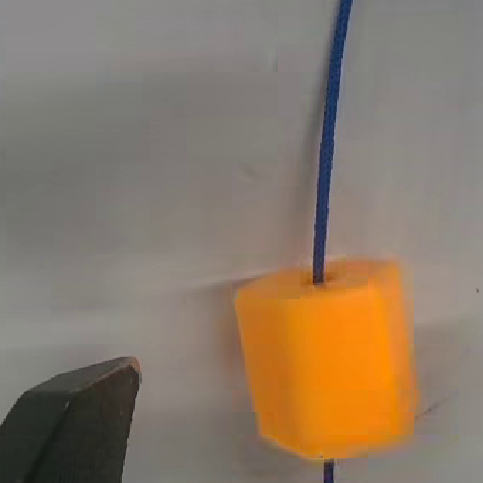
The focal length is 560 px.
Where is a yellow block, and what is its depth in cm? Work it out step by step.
Position in the image: (329, 346)
Endpoints: (318, 285), (347, 454)
Apparent span = √((347 - 318)² + (454 - 285)²) = 171 px
Actual span ≈ 3.1 cm
Distance = focal length · actual span / apparent span = 560 · 3.1 / 171 = 10.2 cm
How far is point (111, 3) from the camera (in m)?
0.101
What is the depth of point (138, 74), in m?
0.105
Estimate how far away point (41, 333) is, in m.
0.116
